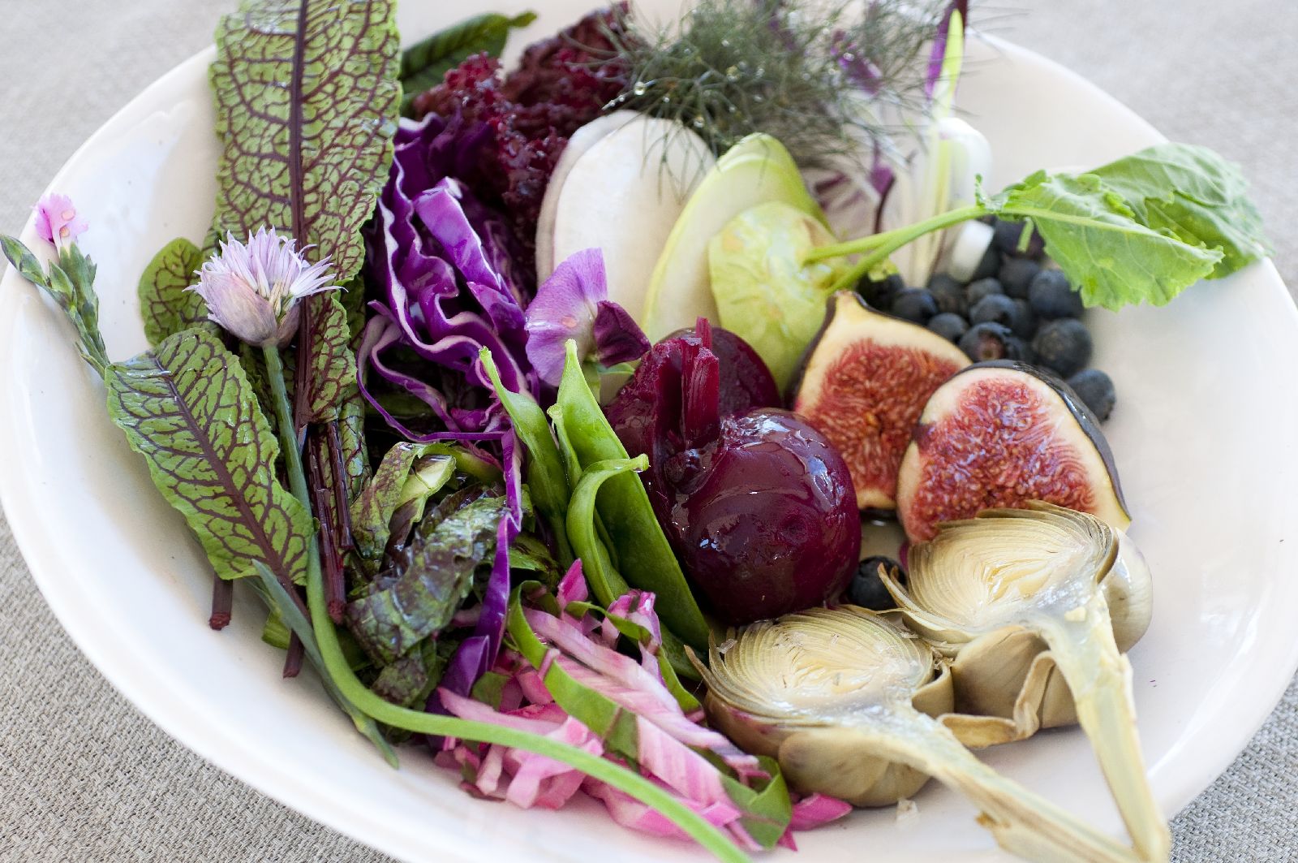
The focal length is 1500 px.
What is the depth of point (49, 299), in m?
0.30
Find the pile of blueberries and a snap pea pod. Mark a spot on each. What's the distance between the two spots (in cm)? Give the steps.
Pile of blueberries: at (1006, 315), depth: about 38.1 cm
Snap pea pod: at (625, 510), depth: about 31.5 cm
Gap across the image: about 10.6 cm
Depth gap = 38.1 - 31.5 = 6.6 cm
Distance = sqrt(gap across the image^2 + depth gap^2) = sqrt(10.6^2 + 6.6^2) = 12.5 cm
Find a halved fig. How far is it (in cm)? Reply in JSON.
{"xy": [1003, 451], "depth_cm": 34.8}
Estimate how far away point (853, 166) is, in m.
0.42
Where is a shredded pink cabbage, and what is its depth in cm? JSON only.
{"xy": [629, 690], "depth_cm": 28.9}
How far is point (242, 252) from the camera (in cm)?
30.3
